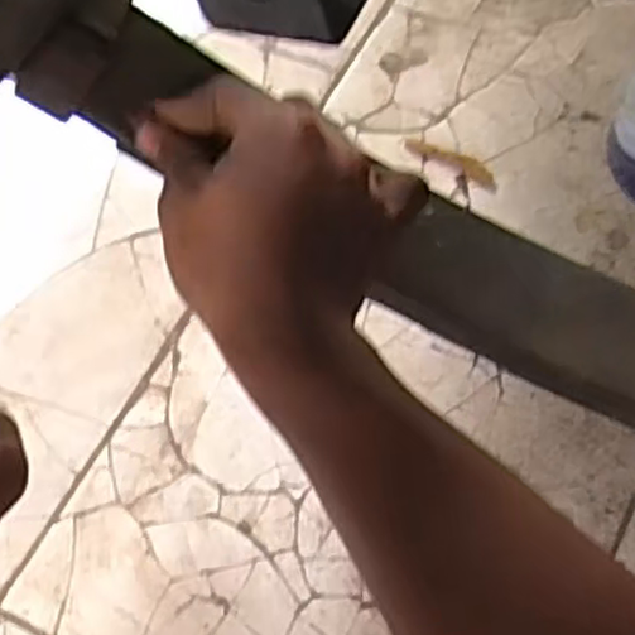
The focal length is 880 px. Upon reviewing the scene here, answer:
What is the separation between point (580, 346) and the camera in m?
0.45

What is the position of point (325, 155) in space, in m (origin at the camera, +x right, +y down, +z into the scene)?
(0.004, -0.064, 0.357)

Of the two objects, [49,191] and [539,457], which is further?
[49,191]

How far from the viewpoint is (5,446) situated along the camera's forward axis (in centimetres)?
32.1

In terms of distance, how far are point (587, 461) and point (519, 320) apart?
277 mm

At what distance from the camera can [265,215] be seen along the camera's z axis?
34.7 centimetres

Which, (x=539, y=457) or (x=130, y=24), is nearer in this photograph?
(x=130, y=24)

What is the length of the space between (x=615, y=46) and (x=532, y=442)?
1.273ft

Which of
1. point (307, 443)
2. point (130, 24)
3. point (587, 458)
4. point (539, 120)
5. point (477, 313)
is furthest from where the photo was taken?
point (539, 120)

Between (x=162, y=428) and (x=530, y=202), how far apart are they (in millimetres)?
370

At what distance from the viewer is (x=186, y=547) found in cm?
68.6

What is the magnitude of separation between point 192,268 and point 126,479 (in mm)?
400

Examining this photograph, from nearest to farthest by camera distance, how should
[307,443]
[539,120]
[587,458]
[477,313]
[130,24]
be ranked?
1. [307,443]
2. [130,24]
3. [477,313]
4. [587,458]
5. [539,120]

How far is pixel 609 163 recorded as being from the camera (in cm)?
76.8

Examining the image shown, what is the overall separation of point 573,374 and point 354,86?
46.2 cm

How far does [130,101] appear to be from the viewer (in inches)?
16.54

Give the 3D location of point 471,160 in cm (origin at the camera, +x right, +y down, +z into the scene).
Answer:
(13.8, -13.9, 78.1)

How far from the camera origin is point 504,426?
0.70m

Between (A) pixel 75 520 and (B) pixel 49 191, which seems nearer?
(A) pixel 75 520

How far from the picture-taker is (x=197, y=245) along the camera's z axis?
35.3cm

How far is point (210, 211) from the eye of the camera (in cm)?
35.3

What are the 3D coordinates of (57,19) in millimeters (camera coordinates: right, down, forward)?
(-110, -127, 397)

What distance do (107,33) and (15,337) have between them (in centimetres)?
39.9
